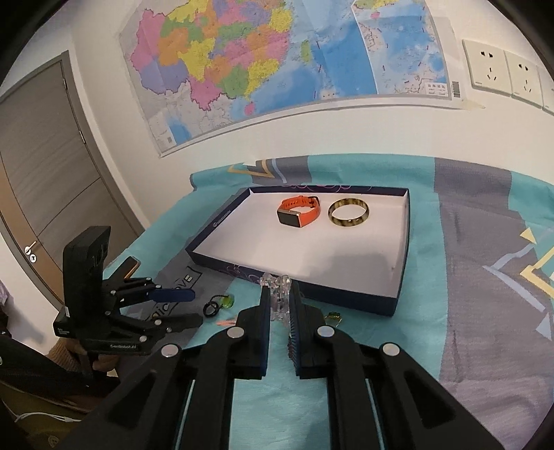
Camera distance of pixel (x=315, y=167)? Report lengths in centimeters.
41.2 cm
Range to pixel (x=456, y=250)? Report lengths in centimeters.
18.6 cm
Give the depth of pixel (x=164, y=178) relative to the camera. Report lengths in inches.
31.8 in
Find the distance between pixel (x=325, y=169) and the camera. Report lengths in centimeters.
40.2 cm
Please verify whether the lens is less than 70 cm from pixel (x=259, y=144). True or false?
True
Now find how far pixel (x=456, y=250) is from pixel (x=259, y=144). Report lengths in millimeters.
452 mm
